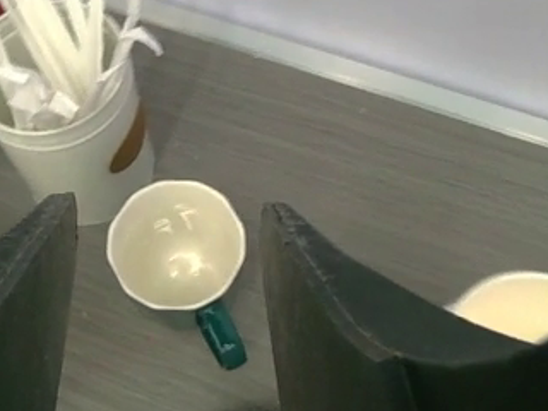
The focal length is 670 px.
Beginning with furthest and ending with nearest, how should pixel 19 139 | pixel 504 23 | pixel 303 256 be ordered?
pixel 504 23 > pixel 19 139 > pixel 303 256

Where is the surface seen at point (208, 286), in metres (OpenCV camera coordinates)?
(-0.041, 0.049, 0.415)

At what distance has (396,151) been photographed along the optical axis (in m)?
0.57

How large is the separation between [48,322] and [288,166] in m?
0.45

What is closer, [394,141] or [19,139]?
[19,139]

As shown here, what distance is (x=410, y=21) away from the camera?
559 mm

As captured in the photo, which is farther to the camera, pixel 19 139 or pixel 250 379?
pixel 250 379

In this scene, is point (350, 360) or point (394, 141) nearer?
point (350, 360)

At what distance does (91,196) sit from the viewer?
482mm

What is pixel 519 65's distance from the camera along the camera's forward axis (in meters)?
0.56

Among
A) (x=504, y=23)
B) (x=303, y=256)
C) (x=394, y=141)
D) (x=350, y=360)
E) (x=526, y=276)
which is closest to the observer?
(x=350, y=360)

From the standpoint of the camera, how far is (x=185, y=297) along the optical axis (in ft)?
1.34

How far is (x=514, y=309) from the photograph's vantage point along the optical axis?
343mm

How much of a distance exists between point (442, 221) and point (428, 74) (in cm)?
14.0

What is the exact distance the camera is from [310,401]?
99 mm

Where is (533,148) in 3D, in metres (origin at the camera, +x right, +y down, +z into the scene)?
(0.209, -0.048, 0.576)

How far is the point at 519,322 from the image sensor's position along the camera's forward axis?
1.127 ft

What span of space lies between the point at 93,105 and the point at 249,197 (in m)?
0.18

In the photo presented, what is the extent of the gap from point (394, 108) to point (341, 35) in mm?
84

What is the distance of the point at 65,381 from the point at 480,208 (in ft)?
1.12

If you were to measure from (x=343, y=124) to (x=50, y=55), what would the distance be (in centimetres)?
25.4

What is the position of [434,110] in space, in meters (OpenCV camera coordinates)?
(0.134, -0.081, 0.586)

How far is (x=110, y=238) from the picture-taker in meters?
0.41
